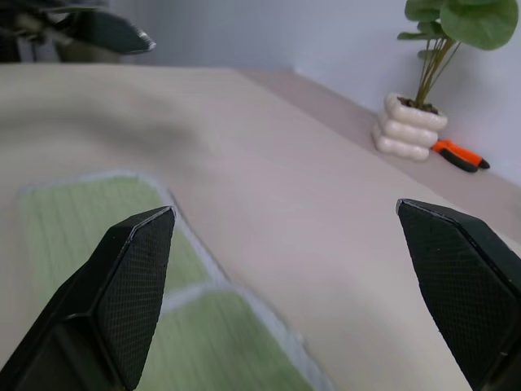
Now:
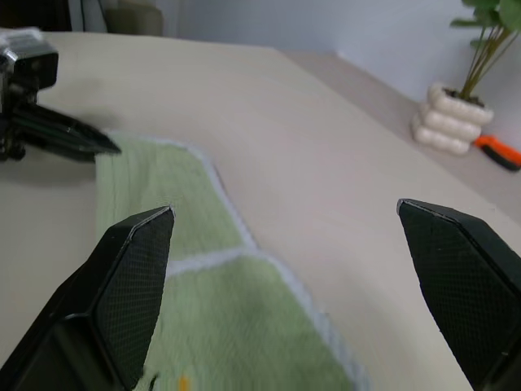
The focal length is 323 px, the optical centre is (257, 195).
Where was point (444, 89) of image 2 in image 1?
[399, 98]
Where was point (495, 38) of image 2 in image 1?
[440, 48]
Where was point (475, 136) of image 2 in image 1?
[432, 142]
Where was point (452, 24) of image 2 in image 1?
[399, 37]
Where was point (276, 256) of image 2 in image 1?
[245, 286]
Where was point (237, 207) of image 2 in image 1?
[200, 236]
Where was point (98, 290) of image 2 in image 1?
on the gripper
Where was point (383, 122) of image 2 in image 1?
[344, 134]
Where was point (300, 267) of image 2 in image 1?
[272, 295]
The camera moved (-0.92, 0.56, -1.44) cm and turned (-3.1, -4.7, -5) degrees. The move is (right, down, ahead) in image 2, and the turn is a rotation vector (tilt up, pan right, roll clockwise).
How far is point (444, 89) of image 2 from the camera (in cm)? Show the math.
Match in image 1: (399, 98)
Lens distortion: small
With the camera's turn undone = (399, 98) rotated by (3.1, 4.7, 5) degrees = (444, 89)
Shift in x = 444 − 444 = 0 px, too small to triangulate
Estimated depth ≈ 50.9 cm
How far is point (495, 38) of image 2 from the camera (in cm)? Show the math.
Match in image 1: (440, 48)
Lens distortion: small
With the camera's turn undone = (440, 48) rotated by (3.1, 4.7, 5) degrees = (497, 37)
Shift in x = 497 − 495 = 2 px, too small to triangulate
Estimated depth ≈ 44.0 cm
